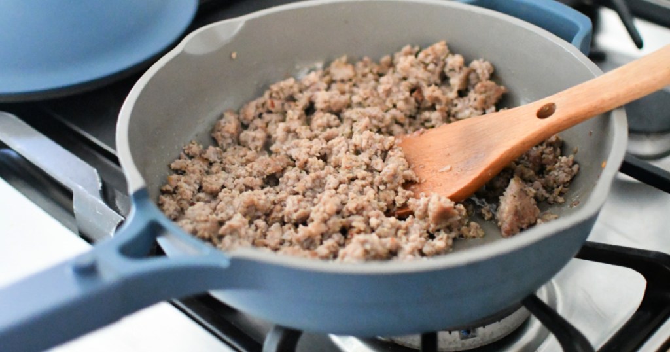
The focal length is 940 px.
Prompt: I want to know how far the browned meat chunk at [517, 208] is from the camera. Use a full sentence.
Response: In camera coordinates, the browned meat chunk at [517, 208] has a depth of 44.5 cm.

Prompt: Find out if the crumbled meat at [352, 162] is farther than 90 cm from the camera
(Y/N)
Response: N

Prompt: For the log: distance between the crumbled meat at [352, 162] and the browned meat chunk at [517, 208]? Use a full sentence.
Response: The distance from the crumbled meat at [352, 162] to the browned meat chunk at [517, 208] is 8.5 cm.

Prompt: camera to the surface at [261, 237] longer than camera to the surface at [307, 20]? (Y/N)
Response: N

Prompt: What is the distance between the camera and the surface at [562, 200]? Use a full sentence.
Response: The camera sees the surface at [562, 200] at a depth of 46.0 cm.

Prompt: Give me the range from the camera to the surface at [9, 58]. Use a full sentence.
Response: Measured from the camera, the surface at [9, 58] is 50.0 cm away.

